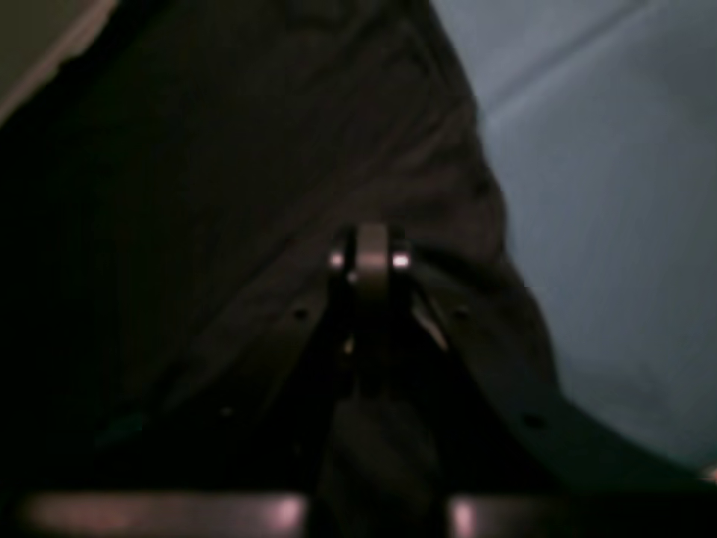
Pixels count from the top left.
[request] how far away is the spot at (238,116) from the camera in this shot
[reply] about 31.7 cm
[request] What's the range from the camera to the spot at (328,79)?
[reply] about 27.8 cm
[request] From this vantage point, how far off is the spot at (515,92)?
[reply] about 20.4 cm
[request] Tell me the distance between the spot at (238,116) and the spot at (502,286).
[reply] about 24.4 cm
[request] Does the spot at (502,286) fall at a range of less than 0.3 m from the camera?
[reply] yes
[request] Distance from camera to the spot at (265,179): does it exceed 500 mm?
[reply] no
